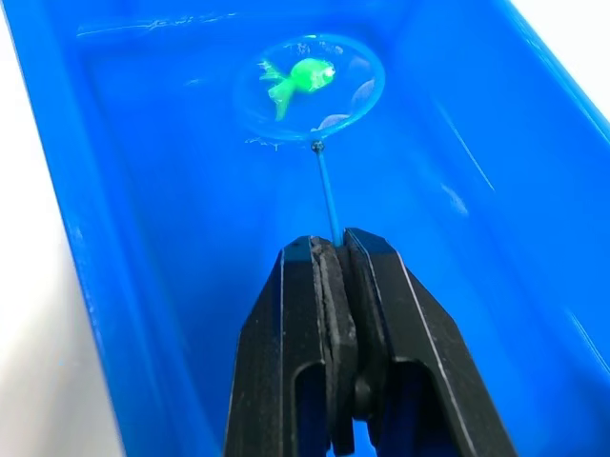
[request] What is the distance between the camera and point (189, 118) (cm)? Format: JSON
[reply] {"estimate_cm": 17.2}
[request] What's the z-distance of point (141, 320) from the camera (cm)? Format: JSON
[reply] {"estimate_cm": 8.4}
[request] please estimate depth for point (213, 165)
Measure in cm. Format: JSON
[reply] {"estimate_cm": 16.3}
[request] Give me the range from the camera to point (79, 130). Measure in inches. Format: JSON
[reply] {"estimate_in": 3.8}
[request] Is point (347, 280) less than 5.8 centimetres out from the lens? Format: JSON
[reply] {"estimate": false}
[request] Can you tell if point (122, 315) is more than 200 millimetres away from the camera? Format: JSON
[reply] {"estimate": false}
